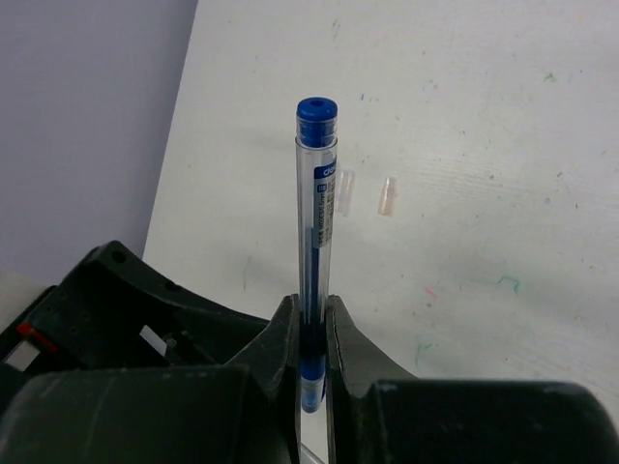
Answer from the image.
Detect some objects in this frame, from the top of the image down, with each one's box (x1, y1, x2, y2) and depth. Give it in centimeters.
1. clear plastic tube: [336, 167, 355, 218], 37.3 cm
2. clear plastic tube: [378, 177, 397, 216], 34.0 cm

